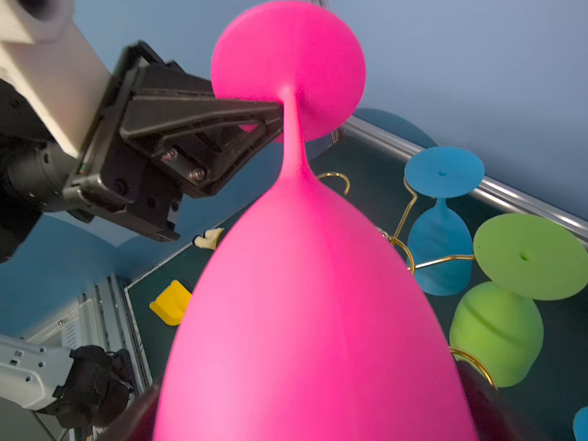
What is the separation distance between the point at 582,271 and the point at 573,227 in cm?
36.6

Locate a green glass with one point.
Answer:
[497, 328]

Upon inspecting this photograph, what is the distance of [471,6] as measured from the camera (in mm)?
456

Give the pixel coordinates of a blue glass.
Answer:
(436, 240)

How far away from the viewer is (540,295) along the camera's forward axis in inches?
8.11

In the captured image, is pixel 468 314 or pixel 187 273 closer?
pixel 468 314

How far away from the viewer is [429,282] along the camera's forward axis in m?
0.39

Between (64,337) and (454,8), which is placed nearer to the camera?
(454,8)

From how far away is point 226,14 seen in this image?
0.64 metres

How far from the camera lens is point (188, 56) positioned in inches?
25.27

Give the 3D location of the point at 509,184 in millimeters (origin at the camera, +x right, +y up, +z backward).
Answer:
(429, 67, -572)

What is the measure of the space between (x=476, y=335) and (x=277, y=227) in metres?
0.30

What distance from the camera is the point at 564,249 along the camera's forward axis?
0.22 metres

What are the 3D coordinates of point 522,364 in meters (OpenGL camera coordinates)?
(0.225, -0.131, -0.288)

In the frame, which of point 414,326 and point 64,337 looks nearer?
point 414,326

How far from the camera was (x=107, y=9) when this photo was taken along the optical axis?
1.771ft

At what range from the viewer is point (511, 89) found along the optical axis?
473mm

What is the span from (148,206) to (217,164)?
45 mm

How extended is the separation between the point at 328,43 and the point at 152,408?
0.470 ft

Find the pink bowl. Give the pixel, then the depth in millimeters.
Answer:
(307,334), 63 millimeters
